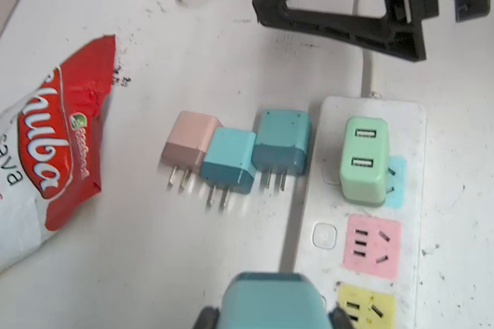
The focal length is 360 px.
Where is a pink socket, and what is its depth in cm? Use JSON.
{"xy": [372, 246], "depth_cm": 23.5}
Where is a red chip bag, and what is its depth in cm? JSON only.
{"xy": [9, 187], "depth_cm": 31.7}
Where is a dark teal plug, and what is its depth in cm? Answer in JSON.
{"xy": [281, 147], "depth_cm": 28.6}
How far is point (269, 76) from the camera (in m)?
0.351
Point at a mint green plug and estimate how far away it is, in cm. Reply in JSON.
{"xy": [364, 160], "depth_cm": 21.4}
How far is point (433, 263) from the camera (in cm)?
24.8
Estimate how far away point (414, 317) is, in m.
0.214
